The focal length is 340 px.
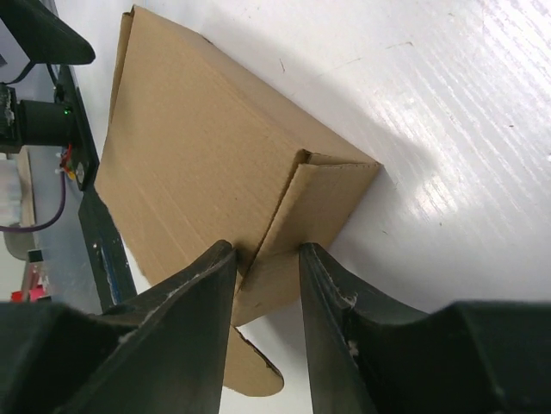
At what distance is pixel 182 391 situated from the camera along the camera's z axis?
70 millimetres

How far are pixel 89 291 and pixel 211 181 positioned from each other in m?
0.465

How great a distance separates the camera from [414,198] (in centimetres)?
14.2

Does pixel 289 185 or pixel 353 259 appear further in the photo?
pixel 353 259

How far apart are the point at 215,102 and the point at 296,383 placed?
6.54 inches

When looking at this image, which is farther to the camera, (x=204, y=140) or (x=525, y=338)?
(x=204, y=140)

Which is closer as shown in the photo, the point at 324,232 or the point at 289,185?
the point at 289,185

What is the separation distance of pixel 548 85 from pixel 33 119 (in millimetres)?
538

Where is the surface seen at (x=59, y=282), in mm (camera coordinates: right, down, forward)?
(-434, 158, 680)

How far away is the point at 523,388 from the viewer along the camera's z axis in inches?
1.12

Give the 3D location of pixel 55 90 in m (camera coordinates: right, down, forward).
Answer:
(-0.354, -0.185, 0.543)

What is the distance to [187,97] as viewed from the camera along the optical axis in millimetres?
172

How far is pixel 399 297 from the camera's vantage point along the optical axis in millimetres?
150

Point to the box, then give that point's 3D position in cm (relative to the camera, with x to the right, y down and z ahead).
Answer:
(199, 147), at (-3.6, -2.8, 16.4)

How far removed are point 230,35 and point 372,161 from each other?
0.140 meters

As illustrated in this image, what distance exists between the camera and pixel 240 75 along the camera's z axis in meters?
0.178

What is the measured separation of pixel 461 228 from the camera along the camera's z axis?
12.9 centimetres

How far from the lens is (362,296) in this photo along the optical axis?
0.272ft
